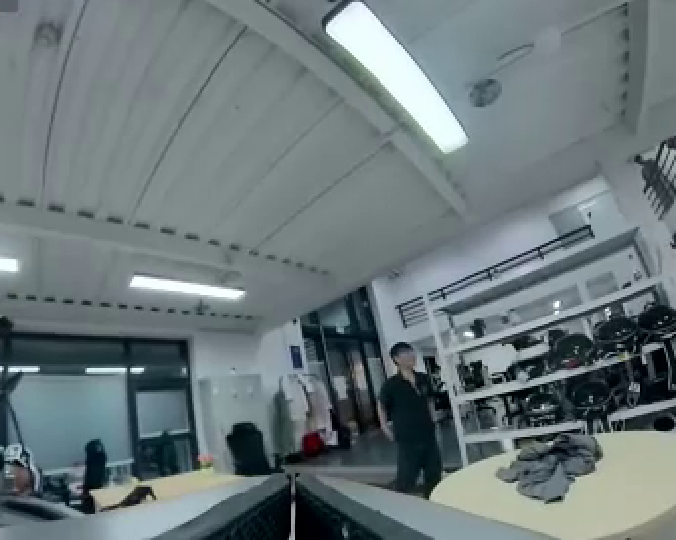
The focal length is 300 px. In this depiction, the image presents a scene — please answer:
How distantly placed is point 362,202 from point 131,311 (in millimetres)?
3396

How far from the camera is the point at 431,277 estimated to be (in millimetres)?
8576

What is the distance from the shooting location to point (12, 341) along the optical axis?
2.48 metres

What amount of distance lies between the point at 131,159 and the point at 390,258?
2.88 m

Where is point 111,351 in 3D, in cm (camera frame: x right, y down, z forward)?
(-328.2, 107.2, 346.0)

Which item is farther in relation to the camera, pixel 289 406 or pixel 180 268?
pixel 289 406

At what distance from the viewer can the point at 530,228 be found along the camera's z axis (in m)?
7.28

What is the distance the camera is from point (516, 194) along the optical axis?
292.7cm

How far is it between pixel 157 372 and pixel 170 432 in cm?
92.6

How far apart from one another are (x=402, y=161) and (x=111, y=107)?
82.28 inches

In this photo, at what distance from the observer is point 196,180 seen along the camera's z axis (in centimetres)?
208.4

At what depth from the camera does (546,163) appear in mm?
2760

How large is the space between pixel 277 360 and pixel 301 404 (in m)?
0.92

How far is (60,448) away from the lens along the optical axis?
91.47 inches

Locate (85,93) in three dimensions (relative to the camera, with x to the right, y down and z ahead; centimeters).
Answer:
(-129.6, -104.3, 121.7)

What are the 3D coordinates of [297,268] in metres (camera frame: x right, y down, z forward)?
(-0.497, -0.031, 3.700)

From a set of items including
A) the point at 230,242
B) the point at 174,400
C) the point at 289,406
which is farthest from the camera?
the point at 289,406

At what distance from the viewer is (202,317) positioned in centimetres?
434.1

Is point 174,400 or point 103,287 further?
point 174,400

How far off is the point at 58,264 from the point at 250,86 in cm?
259.5

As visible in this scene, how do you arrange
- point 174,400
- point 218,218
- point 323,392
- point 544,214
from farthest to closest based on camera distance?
point 544,214
point 323,392
point 174,400
point 218,218

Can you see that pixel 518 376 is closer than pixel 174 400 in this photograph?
Yes

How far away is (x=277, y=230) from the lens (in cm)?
294.9
